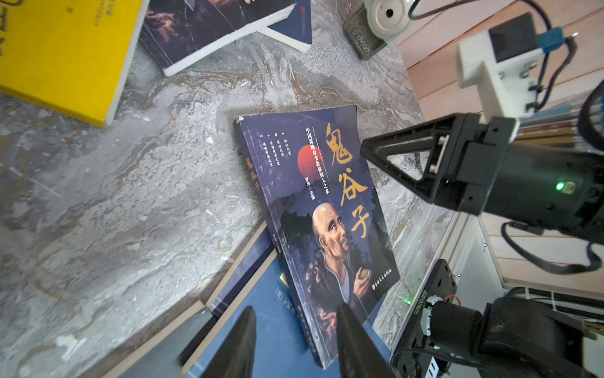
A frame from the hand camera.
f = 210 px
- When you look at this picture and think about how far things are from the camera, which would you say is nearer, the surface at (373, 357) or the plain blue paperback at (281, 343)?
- The surface at (373, 357)
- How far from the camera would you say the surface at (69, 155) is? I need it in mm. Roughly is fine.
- 133 mm
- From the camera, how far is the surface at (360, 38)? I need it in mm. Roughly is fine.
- 284 mm
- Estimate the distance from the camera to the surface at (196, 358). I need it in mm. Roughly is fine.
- 146 mm
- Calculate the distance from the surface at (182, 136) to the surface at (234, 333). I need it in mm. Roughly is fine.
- 147 mm
